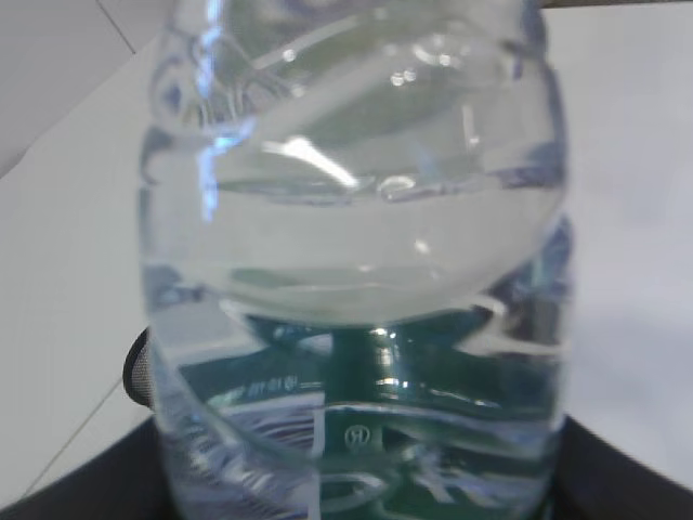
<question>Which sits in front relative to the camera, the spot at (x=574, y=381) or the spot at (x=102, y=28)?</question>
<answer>the spot at (x=574, y=381)</answer>
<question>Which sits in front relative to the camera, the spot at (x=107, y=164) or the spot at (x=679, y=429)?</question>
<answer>the spot at (x=679, y=429)</answer>
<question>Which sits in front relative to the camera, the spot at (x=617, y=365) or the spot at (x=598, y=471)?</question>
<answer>the spot at (x=598, y=471)</answer>
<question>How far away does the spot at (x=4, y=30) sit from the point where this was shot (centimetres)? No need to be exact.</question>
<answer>89cm</answer>
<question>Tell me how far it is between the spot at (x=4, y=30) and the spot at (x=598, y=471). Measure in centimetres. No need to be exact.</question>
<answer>108cm</answer>
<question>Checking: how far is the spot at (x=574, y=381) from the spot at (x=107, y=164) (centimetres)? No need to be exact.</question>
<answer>72cm</answer>
